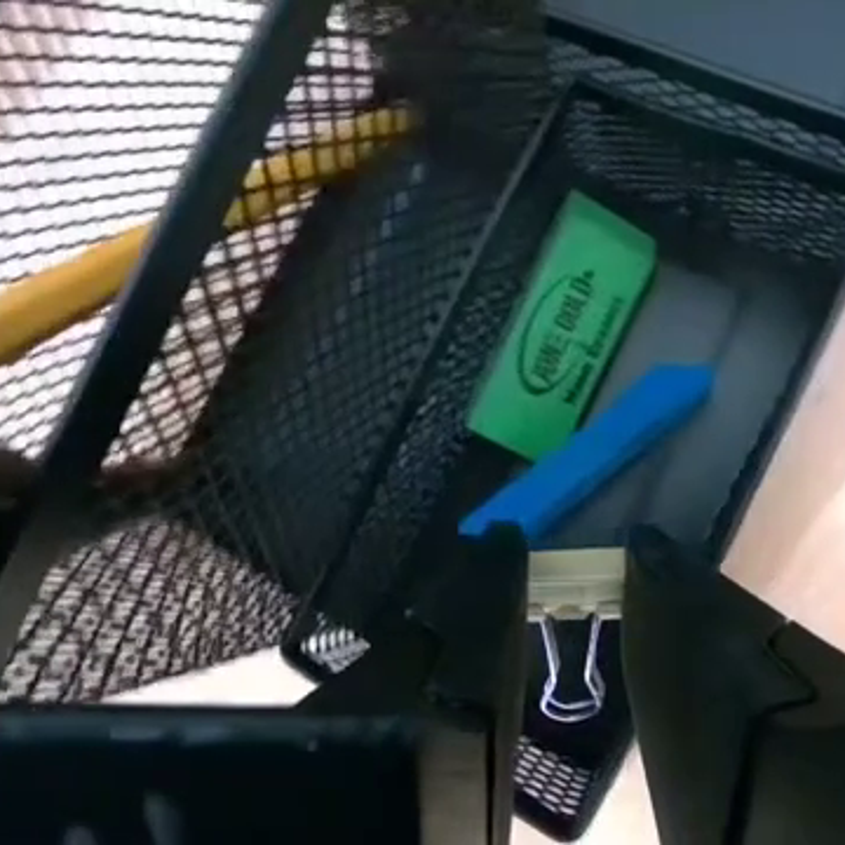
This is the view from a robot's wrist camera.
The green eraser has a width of 2 centimetres.
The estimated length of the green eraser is 5 centimetres.
